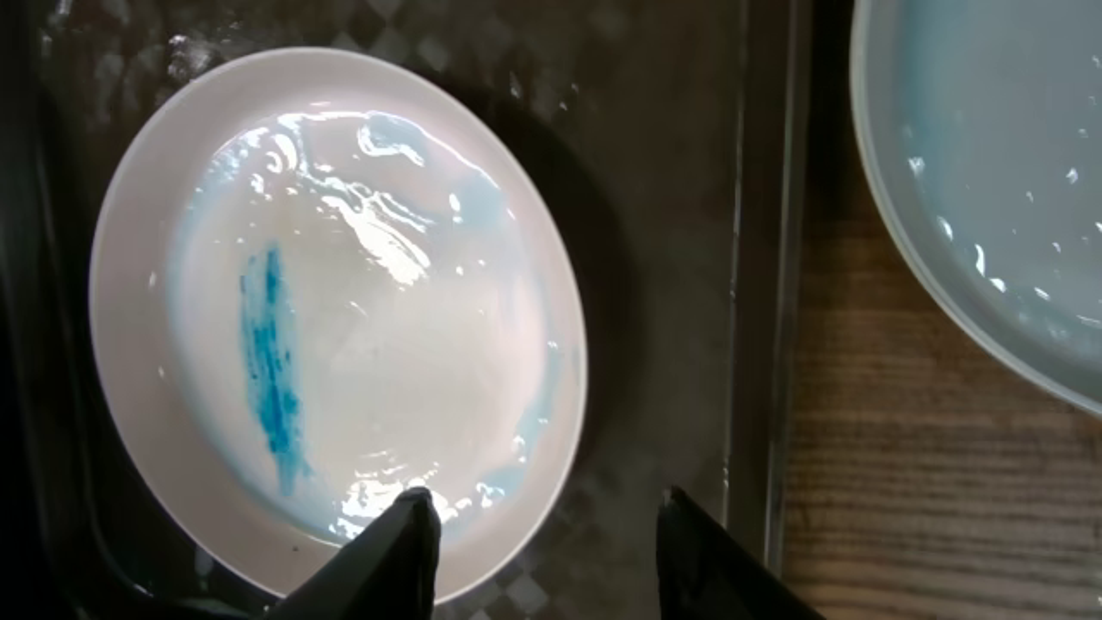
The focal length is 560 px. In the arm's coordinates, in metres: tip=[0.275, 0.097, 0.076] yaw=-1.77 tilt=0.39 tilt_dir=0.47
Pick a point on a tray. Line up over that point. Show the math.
Tray: at (689, 259)
Spot straight below the gripper: (615, 385)
Offset right in the image ≈ 0.021 m
Offset up in the image ≈ 0.041 m
Image right, in the arm's axes = (cos(yaw), sin(yaw)) = (cos(-1.77), sin(-1.77)) = (-0.198, -0.980)
Image up, in the arm's axes = (-sin(yaw), cos(yaw)) = (0.980, -0.198)
Move = offset right × image right + offset up × image up = 0.021 × (-0.198, -0.980) + 0.041 × (0.980, -0.198) = (0.036, -0.029) m
Goal = tip + move = (0.275, 0.097) + (0.036, -0.029) = (0.311, 0.068) m
Length of the move = √(0.036² + (-0.029)²) = 0.046 m
Lined up before moving (within 0.02 m)? 0.046 ≥ 0.02, so no
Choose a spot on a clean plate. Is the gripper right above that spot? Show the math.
Clean plate: at (999, 192)
Spot straight below the gripper: (615, 385)
Offset right in the image ≈ 0.095 m
Offset up in the image ≈ 0.059 m
Image right, in the arm's axes = (cos(yaw), sin(yaw)) = (cos(-1.77), sin(-1.77)) = (-0.198, -0.980)
Image up, in the arm's axes = (-sin(yaw), cos(yaw)) = (0.980, -0.198)
Move = offset right × image right + offset up × image up = 0.095 × (-0.198, -0.980) + 0.059 × (0.980, -0.198) = (0.039, -0.105) m
Goal = tip + move = (0.275, 0.097) + (0.039, -0.105) = (0.314, -0.008) m
Length of the move = √(0.039² + (-0.105)²) = 0.112 m
Lined up (within 0.02 m)? 0.112 ≥ 0.02, so no
